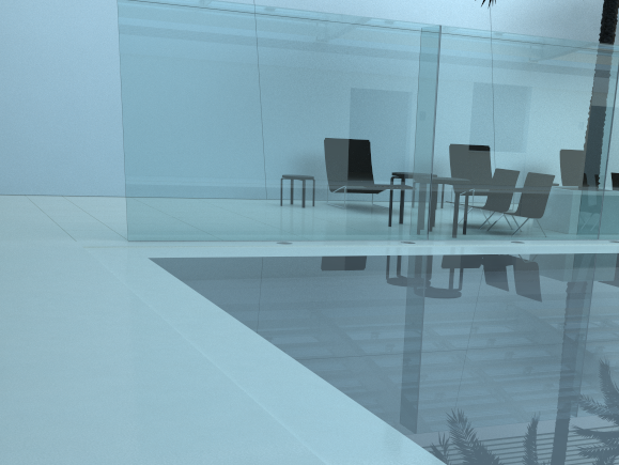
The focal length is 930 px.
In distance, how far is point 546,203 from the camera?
526 inches

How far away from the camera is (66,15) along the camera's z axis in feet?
56.8

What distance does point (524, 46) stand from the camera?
12930mm

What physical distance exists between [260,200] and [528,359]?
6.04m

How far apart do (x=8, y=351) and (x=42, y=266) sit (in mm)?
3412

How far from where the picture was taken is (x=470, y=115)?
12.8 meters

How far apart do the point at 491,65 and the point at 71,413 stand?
30.6 feet

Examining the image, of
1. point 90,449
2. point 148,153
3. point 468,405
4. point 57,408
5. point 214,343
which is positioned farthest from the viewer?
point 148,153

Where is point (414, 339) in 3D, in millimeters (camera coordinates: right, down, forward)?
(768, 771, 6888)

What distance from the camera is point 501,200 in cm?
1309

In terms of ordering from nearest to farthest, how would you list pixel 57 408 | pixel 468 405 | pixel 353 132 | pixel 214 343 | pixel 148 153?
pixel 57 408
pixel 468 405
pixel 214 343
pixel 148 153
pixel 353 132

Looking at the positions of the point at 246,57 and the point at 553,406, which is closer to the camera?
the point at 553,406

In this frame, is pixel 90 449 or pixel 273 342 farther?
pixel 273 342

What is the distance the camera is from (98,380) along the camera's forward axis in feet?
17.6

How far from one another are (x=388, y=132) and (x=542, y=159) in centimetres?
239

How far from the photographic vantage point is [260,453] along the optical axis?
13.7 feet

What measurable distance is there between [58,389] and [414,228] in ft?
26.4

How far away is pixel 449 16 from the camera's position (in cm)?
1997

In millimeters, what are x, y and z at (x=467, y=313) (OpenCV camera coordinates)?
(1346, 671, 7961)

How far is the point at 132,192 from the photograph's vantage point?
37.2ft

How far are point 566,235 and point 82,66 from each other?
8777 mm

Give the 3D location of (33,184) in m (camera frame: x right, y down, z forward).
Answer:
(-4.58, -0.71, 16.78)

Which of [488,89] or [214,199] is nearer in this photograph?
[214,199]
